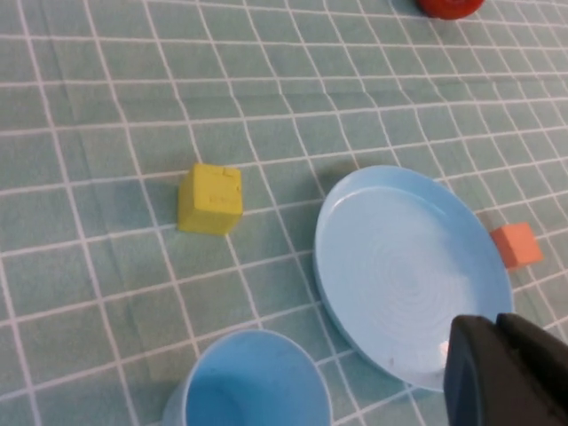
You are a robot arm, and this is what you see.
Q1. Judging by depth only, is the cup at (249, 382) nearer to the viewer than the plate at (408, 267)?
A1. yes

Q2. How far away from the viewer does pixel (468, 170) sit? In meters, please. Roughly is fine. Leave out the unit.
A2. 0.53

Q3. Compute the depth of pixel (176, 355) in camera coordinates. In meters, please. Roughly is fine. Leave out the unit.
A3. 0.33

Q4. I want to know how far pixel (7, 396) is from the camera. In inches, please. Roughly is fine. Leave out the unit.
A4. 12

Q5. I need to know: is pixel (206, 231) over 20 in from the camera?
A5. no

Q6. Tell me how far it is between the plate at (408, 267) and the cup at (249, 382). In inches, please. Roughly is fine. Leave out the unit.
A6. 7

